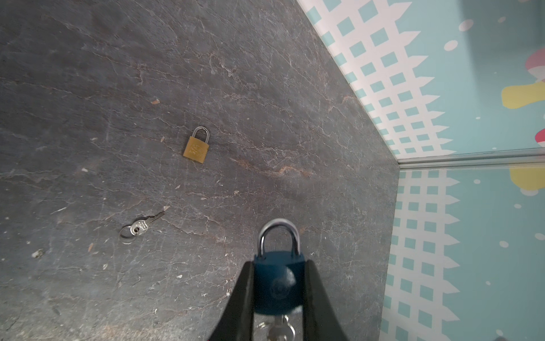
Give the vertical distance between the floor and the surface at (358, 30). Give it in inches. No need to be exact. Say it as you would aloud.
two inches

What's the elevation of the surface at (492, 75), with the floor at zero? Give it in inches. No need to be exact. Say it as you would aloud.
ten inches

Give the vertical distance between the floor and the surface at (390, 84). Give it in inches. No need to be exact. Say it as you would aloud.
three inches

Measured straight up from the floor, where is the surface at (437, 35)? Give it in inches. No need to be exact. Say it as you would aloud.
seven inches

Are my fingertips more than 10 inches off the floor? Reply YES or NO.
NO

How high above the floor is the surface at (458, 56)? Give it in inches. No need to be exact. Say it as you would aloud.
eight inches

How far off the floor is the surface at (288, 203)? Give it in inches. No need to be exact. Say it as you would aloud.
zero inches

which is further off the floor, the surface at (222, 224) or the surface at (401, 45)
the surface at (401, 45)

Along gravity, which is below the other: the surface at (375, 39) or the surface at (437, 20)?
the surface at (375, 39)

